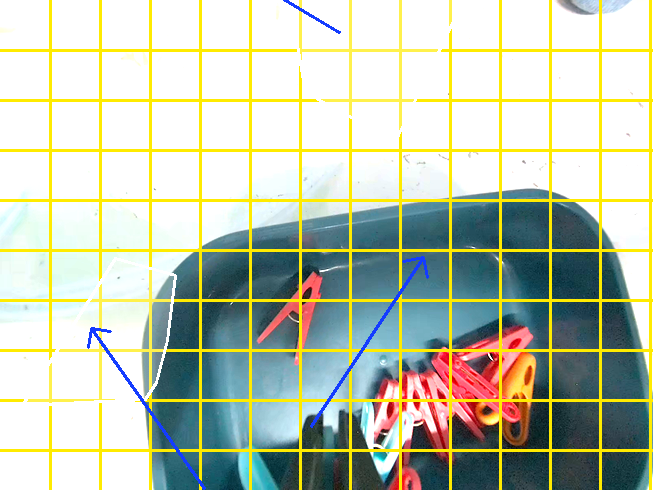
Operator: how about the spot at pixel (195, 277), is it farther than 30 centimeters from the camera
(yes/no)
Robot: no
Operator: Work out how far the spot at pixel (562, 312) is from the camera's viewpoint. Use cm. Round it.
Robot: 17 centimeters
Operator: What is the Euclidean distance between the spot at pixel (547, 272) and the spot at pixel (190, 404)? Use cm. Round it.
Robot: 22 centimeters
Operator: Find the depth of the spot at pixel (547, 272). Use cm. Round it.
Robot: 17 centimeters
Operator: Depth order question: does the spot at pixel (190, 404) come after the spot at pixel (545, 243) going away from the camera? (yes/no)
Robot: no
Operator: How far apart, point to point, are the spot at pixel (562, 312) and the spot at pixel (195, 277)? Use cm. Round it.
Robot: 21 centimeters
